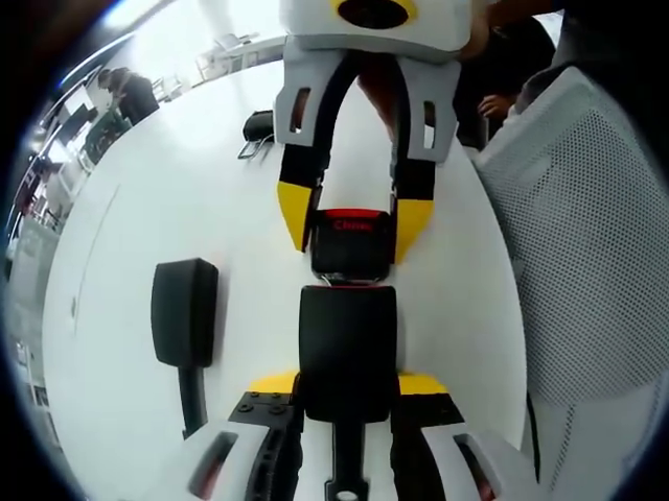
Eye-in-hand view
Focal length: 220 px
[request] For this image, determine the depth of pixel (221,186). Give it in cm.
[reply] 17.5 cm
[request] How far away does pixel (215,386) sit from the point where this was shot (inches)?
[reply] 4.5 in
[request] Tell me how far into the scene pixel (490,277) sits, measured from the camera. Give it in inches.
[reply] 5.5 in
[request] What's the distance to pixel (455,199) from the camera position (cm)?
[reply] 16.3 cm
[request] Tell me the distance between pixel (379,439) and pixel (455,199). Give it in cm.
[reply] 18.6 cm
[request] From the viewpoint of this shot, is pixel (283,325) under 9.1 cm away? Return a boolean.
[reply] false
